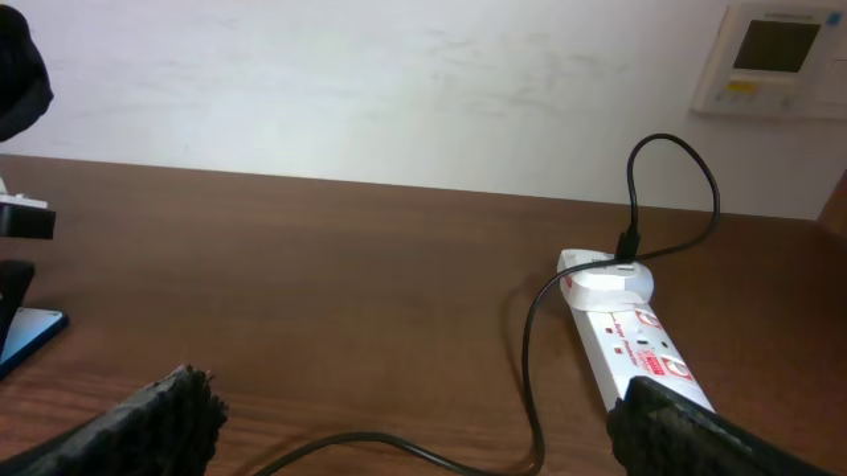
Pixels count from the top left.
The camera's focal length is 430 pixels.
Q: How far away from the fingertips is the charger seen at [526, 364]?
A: ~10.1in
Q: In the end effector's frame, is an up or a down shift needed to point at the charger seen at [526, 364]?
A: down
